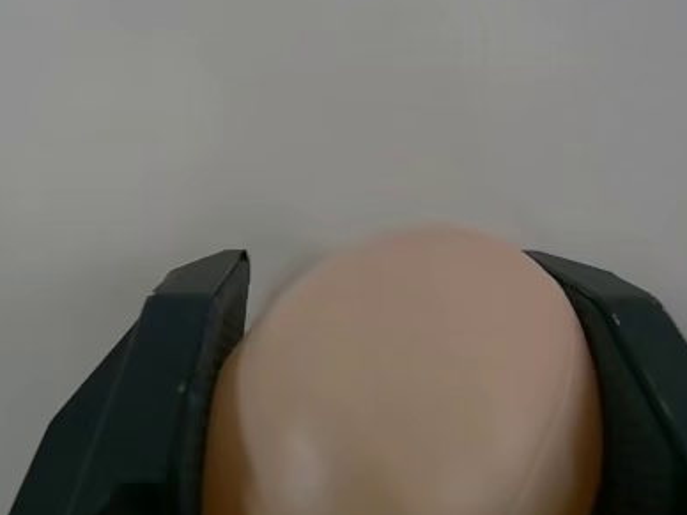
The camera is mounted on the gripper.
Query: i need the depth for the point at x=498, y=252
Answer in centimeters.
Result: 7.9 cm, roughly.
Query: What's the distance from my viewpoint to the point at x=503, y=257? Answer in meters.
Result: Approximately 0.078 m.
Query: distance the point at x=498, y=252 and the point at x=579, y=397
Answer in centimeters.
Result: I get 1.8 cm.
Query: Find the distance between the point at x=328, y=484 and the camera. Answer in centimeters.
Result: The camera is 6.2 cm from the point at x=328, y=484.
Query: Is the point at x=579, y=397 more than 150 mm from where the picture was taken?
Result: nope
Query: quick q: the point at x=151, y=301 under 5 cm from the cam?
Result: nope
